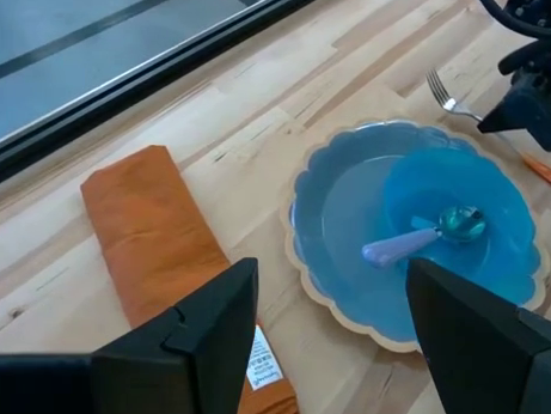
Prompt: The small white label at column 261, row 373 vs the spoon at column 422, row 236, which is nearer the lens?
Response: the small white label

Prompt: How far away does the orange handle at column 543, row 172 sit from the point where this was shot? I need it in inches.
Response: ~14.4 in

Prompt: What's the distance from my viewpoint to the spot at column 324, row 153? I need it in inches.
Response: ~13.9 in

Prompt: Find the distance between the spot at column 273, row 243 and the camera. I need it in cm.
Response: ~32.6 cm

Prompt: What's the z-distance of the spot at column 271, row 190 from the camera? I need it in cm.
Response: ~35.3 cm

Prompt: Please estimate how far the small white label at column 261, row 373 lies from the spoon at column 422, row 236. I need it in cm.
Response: ~16.8 cm

